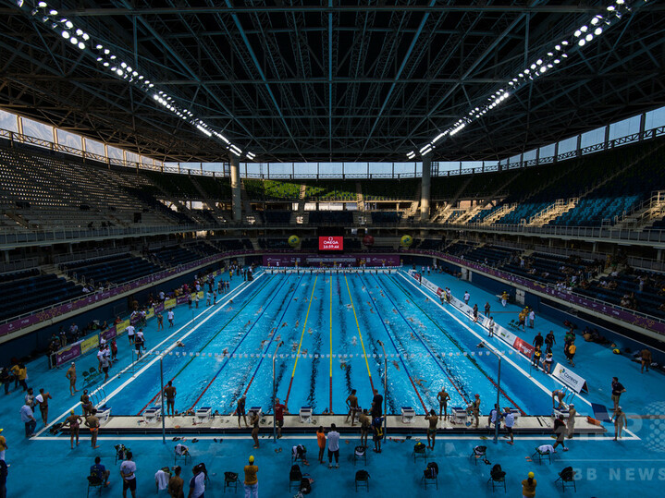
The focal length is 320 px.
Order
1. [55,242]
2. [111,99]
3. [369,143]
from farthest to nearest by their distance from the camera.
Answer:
[369,143], [111,99], [55,242]

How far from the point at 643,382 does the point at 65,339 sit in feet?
89.0

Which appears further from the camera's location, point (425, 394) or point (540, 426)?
point (425, 394)

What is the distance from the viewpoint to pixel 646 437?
33.3 feet

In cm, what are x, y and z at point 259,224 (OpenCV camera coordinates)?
(-1142, -388, 4922)

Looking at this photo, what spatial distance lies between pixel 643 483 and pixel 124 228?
1313 inches

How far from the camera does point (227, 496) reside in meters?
7.93

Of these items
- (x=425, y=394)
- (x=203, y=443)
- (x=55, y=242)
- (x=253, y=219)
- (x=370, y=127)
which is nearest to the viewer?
(x=203, y=443)

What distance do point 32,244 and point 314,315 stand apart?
57.8 feet

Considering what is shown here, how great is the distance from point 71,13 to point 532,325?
2890cm

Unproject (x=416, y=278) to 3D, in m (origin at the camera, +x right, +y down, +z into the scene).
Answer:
(9.37, 3.31, 35.38)

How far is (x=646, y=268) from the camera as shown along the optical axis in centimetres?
1969

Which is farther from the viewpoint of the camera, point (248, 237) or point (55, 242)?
point (248, 237)

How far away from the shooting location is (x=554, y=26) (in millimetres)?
16912

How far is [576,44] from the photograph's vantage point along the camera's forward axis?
1598cm

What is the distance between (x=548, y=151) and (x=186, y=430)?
50.6m

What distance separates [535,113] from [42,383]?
42.0 meters

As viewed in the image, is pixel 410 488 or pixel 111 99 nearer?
pixel 410 488

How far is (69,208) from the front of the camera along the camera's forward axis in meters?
27.2

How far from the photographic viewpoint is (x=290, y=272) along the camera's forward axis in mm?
40600

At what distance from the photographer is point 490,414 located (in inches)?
413

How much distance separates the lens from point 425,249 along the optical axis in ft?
155

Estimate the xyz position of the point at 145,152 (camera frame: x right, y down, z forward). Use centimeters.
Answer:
(-2858, -1469, 4804)
